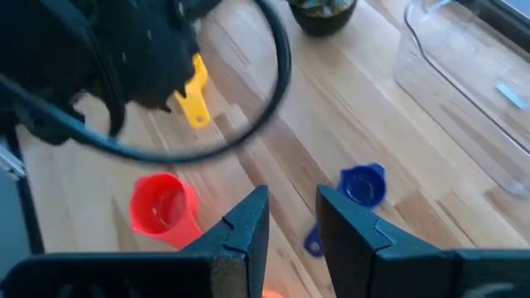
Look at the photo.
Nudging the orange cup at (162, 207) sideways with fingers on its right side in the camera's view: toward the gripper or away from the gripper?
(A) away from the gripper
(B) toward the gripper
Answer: A
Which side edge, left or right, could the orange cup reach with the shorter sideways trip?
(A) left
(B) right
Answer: A
